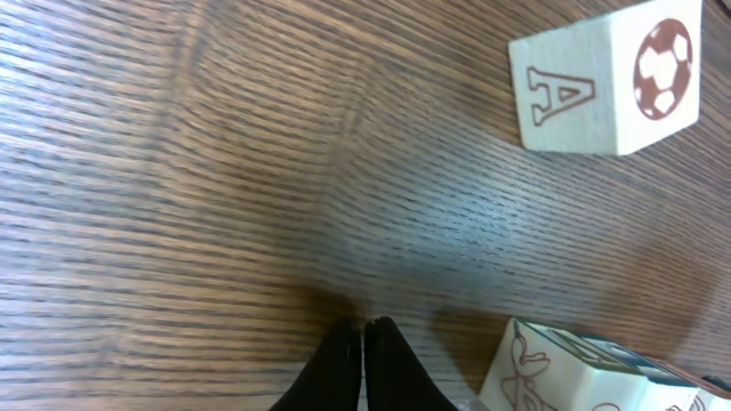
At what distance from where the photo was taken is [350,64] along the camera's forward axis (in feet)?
0.280

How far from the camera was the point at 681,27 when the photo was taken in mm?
83

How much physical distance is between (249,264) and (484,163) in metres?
0.069

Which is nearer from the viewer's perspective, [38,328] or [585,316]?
[38,328]

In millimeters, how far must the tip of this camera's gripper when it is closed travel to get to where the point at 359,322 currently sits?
6

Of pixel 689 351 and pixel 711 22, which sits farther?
pixel 689 351

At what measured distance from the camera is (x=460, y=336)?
116 mm

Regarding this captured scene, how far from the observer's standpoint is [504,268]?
0.118 m

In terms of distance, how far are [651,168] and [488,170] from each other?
7.8 centimetres

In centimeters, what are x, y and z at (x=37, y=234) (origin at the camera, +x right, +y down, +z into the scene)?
(-6.2, 0.5, 6.9)

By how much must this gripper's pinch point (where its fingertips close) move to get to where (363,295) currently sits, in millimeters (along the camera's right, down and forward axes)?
(0, -10, 4)

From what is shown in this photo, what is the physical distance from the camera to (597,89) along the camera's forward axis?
0.270 feet

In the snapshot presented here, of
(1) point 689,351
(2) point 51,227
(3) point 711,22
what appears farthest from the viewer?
(1) point 689,351

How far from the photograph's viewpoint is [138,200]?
0.074 metres

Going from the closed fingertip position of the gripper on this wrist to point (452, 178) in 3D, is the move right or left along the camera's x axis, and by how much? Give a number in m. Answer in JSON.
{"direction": "right", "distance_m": 0.025}

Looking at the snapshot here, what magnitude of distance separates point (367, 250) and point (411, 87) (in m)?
0.043

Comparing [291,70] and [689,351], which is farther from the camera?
[689,351]

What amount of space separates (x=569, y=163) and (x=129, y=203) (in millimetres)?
123

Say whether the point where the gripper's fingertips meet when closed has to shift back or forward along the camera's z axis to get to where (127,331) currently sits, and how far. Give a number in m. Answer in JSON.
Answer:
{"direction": "back", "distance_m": 0.017}

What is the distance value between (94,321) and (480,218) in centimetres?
9.8

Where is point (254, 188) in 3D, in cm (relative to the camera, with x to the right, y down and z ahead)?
(-2.5, -0.4, 8.3)

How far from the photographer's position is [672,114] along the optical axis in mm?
87

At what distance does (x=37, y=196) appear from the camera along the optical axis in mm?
68

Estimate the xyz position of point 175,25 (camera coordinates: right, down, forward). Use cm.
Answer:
(-3.7, -3.5, 7.1)

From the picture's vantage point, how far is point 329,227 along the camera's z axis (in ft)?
0.300

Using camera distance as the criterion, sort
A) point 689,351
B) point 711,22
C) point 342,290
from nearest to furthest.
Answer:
point 342,290
point 711,22
point 689,351
